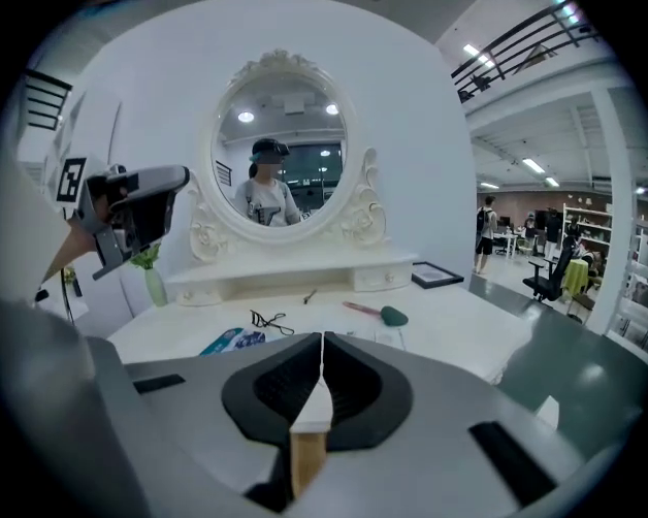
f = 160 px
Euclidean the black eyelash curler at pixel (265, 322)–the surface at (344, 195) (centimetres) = 40
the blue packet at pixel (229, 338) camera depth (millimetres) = 249
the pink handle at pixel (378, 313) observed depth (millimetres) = 303
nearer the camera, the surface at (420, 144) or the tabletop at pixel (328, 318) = tabletop at pixel (328, 318)
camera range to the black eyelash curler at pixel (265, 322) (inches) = 11
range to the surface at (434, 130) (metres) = 0.43
